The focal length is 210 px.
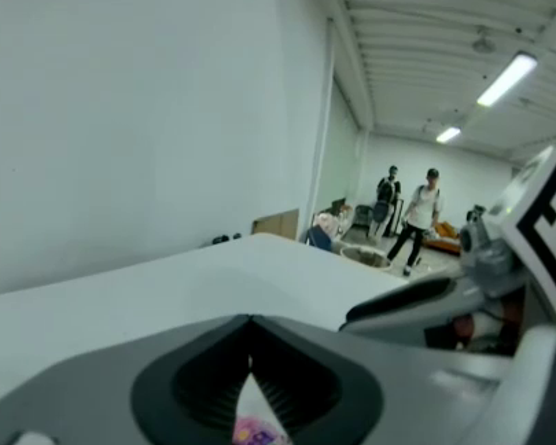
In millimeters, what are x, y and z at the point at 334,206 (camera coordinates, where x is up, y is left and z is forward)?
(279, -1010, 3701)

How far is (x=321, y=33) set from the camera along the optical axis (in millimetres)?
1332

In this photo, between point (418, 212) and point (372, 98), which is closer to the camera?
point (418, 212)

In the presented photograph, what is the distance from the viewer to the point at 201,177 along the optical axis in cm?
64.6

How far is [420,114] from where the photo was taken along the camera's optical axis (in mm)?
3562

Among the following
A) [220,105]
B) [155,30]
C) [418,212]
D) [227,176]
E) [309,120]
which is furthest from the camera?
[418,212]

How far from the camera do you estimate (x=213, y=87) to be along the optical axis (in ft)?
1.921

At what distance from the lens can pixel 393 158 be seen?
488.8cm

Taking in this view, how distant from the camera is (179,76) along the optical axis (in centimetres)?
46.5

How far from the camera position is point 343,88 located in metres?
2.781

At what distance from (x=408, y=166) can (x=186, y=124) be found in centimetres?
562.8

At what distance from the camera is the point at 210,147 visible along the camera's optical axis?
2.128 feet

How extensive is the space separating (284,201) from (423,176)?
16.375 ft

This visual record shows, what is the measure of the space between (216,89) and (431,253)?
5375 millimetres

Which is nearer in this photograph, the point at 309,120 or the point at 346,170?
the point at 309,120

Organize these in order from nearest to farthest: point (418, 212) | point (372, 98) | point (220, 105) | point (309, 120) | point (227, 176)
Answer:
point (220, 105), point (227, 176), point (309, 120), point (418, 212), point (372, 98)

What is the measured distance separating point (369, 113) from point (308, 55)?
3398 mm

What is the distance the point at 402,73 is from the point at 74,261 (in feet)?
12.159

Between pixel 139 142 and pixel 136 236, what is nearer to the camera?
pixel 139 142

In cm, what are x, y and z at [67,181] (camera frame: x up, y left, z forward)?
(8.2, 43.3, 29.5)

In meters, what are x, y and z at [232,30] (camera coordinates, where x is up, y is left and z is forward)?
(0.702, 0.140, 0.574)

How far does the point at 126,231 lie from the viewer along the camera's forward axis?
45.0 centimetres

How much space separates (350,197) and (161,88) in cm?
501.2
